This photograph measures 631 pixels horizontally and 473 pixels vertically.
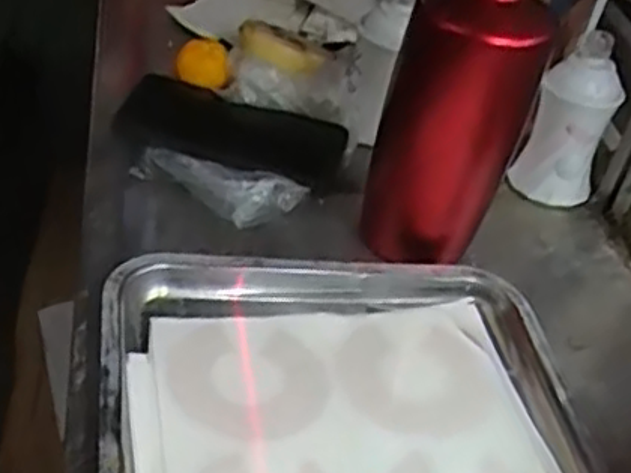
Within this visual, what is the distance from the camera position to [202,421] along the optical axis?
446mm

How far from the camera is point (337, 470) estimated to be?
17.23 inches

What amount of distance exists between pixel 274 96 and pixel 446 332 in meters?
0.248

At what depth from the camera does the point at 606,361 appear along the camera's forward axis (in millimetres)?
562

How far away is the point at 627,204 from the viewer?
666mm

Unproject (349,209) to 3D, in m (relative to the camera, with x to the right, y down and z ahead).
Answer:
(0.023, -0.018, 0.625)

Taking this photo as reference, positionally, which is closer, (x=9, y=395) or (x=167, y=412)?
(x=167, y=412)

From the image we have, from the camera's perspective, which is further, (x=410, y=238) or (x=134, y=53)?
(x=134, y=53)

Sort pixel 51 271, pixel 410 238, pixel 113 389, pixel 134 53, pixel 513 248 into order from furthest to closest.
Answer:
pixel 51 271 → pixel 134 53 → pixel 513 248 → pixel 410 238 → pixel 113 389

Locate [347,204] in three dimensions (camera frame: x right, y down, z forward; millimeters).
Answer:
(22, -22, 626)

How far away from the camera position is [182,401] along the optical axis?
1.489ft

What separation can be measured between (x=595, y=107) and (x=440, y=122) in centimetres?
16.4

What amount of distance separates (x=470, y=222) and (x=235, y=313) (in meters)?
0.167

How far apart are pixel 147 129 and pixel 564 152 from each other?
30.1cm

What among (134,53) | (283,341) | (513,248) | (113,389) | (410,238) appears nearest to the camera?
(113,389)

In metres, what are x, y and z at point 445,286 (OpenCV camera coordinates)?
(0.079, 0.031, 0.558)

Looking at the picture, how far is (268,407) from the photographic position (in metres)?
0.461

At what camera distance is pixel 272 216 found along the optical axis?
60.9 centimetres

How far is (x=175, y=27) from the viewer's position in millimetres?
876

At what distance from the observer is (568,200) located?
68.0 cm

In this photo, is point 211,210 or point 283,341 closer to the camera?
point 283,341

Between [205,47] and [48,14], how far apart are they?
0.724 metres

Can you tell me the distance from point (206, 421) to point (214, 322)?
7.5 cm
